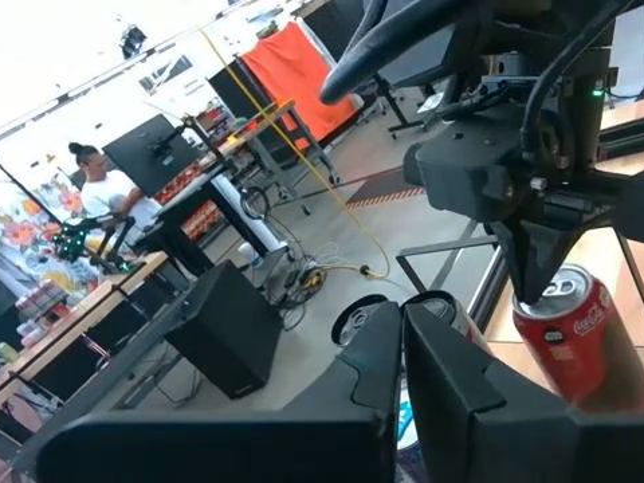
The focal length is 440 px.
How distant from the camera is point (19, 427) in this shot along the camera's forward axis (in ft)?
8.367

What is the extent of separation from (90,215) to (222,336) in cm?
159.6

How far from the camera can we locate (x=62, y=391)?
2834 millimetres

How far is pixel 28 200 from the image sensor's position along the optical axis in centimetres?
374.9

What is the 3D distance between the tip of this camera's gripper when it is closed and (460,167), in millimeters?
115

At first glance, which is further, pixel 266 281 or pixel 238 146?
pixel 238 146

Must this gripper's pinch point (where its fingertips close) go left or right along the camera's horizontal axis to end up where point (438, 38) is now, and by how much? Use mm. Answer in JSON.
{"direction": "right", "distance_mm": 25}

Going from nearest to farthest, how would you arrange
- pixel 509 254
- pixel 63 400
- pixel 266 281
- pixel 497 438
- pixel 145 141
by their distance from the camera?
1. pixel 497 438
2. pixel 509 254
3. pixel 63 400
4. pixel 145 141
5. pixel 266 281

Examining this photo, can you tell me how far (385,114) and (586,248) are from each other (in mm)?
5536

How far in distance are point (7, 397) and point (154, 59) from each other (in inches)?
147.18

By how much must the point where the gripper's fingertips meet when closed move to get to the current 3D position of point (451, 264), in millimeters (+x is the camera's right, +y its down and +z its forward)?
(663, 103, 2124)

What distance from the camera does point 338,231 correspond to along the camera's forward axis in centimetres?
363.6

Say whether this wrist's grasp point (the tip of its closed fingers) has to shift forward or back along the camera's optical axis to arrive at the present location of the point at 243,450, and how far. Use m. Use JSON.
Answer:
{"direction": "back", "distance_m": 0.073}

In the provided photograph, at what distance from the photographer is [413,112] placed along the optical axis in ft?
16.060

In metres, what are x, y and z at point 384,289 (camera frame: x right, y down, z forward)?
(0.367, 0.276, 2.497)

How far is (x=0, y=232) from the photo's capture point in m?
3.647

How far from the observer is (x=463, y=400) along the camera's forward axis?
5.9 centimetres

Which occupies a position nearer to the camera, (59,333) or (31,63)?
(59,333)

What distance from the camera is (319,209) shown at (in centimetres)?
436.4

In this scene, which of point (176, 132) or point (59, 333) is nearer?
point (59, 333)

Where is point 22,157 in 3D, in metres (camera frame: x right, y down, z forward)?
(-2.664, -0.749, 4.121)

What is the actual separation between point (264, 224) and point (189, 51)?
2.617 m

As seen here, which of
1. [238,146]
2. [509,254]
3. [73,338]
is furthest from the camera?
[238,146]

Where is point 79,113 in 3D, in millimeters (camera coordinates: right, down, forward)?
(-2366, -1261, 4493)

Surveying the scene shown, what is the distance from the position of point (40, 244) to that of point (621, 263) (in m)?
4.154

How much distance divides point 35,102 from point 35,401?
9.533 ft

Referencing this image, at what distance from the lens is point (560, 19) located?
194 mm
